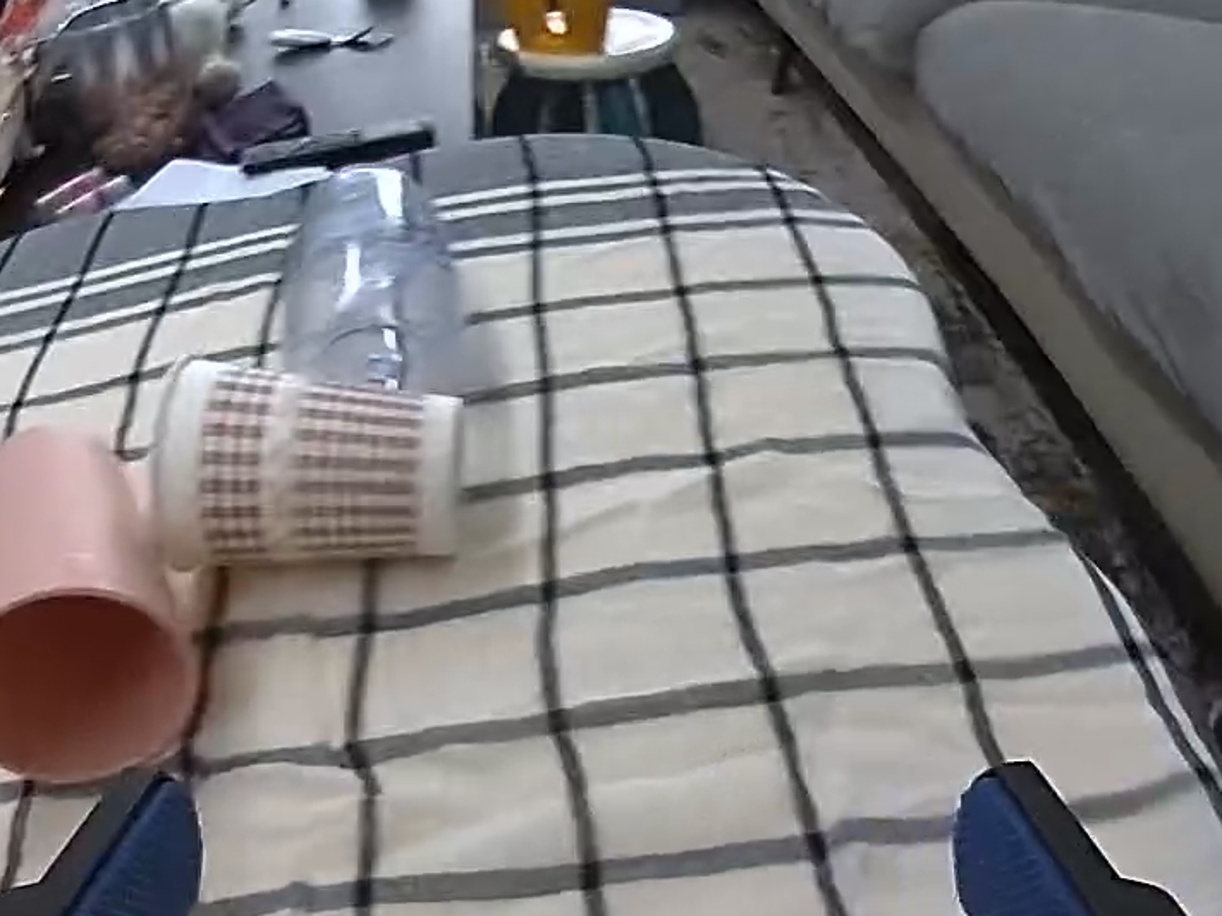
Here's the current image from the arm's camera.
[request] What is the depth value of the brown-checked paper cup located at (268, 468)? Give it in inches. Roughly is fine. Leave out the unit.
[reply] 12
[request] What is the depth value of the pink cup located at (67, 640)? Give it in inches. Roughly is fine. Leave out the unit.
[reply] 12
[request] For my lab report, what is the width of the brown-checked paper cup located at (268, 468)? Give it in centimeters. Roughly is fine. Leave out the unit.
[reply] 6
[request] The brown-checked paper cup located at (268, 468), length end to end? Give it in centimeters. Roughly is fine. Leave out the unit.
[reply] 9
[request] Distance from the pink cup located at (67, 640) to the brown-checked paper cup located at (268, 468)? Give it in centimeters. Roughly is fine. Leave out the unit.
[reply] 8
